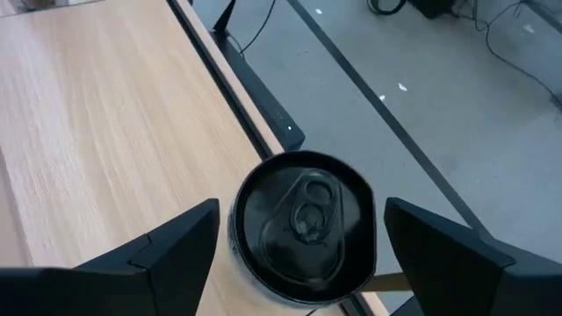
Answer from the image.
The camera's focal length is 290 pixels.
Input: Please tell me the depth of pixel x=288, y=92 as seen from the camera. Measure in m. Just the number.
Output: 1.474
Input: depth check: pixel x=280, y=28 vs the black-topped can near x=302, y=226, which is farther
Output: pixel x=280, y=28
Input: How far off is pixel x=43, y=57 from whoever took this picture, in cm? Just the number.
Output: 28.6
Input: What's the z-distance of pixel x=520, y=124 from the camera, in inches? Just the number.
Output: 67.4
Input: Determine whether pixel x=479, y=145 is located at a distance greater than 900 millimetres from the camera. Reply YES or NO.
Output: YES
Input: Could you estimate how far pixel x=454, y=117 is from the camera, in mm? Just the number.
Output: 1630
